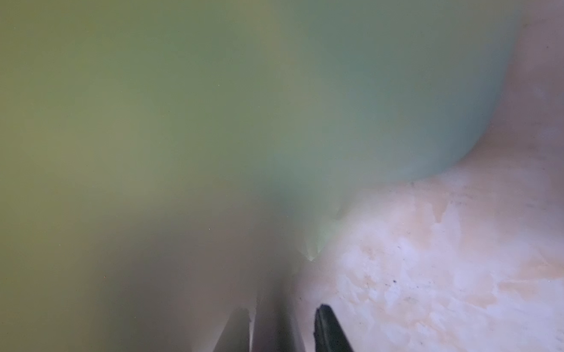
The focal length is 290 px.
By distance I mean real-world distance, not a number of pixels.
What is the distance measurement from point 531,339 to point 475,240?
0.147 feet

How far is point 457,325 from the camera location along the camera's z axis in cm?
16.1

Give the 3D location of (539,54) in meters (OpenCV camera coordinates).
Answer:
(0.125, -0.056, 0.136)

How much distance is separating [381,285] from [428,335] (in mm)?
35

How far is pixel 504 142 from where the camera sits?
146 millimetres

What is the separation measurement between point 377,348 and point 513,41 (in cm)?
18.6

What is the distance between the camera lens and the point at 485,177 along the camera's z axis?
0.500 feet

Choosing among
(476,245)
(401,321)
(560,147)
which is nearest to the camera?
(560,147)

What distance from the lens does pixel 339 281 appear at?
0.722 feet

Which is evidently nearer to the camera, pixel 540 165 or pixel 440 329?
pixel 540 165

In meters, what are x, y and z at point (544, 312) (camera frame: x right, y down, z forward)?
(0.119, 0.058, 0.135)

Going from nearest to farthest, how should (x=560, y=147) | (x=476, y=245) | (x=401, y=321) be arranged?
(x=560, y=147), (x=476, y=245), (x=401, y=321)

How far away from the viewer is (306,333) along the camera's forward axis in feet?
0.796

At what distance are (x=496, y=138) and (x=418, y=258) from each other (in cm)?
7.6

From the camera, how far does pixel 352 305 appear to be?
21.2cm

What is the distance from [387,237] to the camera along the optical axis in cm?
19.3

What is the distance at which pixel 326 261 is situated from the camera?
23.0 cm

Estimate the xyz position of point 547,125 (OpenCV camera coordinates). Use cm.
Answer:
(12.4, -2.2, 13.4)

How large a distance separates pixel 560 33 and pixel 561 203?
0.074m

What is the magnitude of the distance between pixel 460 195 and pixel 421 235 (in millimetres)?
32

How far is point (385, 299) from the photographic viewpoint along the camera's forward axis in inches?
7.57

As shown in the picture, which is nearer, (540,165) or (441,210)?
(540,165)
